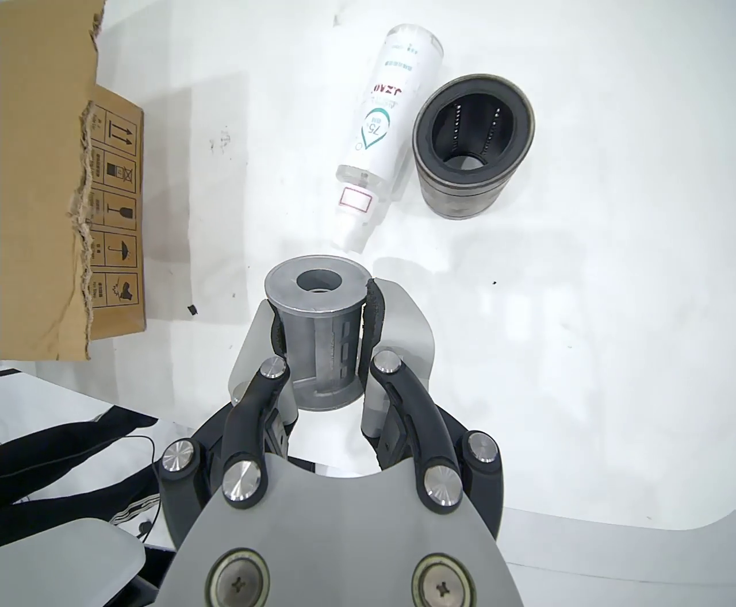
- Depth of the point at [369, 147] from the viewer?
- 6.3 inches
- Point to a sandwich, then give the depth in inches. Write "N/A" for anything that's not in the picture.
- N/A
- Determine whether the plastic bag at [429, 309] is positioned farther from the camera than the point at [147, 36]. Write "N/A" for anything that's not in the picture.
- N/A
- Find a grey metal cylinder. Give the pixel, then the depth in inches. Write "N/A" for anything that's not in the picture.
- [322, 351], 4.5 inches
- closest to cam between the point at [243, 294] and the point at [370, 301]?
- the point at [370, 301]
